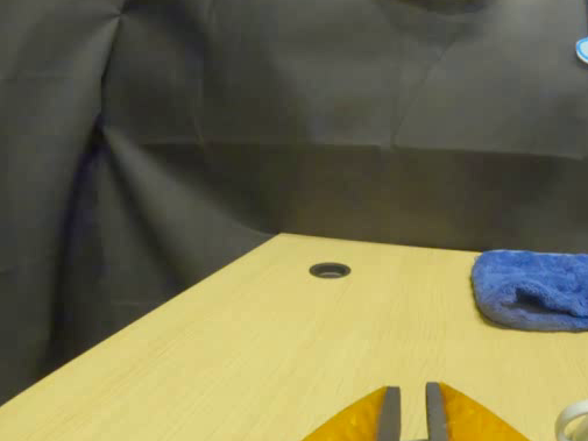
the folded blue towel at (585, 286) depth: 33.0 cm
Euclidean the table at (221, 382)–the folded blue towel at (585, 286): 40.6 cm
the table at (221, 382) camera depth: 27.2 cm
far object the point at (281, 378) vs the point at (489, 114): the point at (489, 114)
